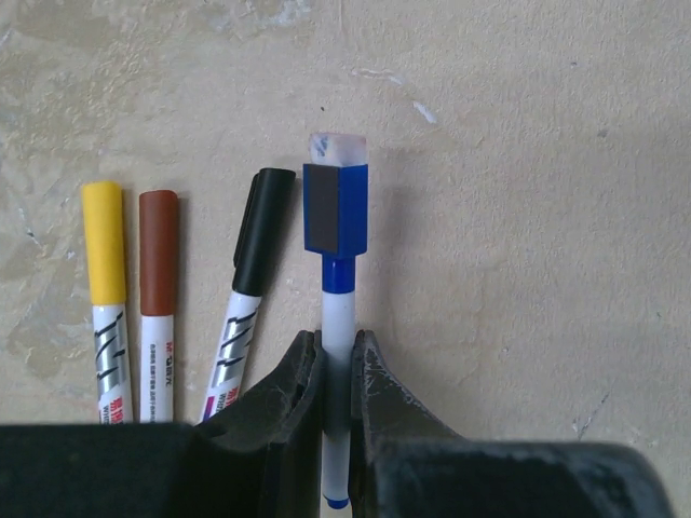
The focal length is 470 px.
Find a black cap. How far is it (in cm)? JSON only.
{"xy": [272, 182], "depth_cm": 14.5}
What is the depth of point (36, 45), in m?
0.168
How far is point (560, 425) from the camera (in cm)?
14.4
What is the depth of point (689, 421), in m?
0.138
